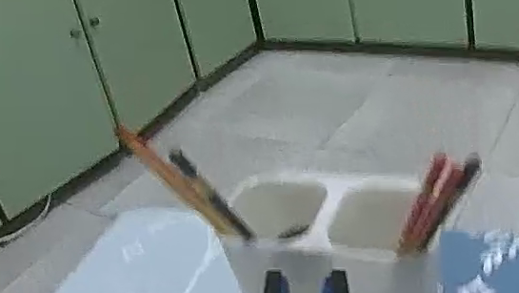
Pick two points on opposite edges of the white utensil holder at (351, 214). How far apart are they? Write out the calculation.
Actual span ~ 13.9 cm
Edge pixels: (229, 262), (438, 272)
Span in the image = sqrt((438 - 229)**2 + (272 - 262)**2) = 209 px
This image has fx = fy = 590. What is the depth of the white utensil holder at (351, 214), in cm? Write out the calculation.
Distance from the camera = focal length * actual span / span in the image = 590 * 13.9 / 209 = 39.2 cm
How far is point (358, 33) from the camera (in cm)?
225.6
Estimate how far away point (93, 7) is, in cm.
170.7
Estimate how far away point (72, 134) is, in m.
1.713
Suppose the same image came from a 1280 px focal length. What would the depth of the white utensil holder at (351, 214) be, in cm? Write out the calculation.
Distance from the camera = focal length * actual span / span in the image = 1280 * 13.9 / 209 = 85.1 cm
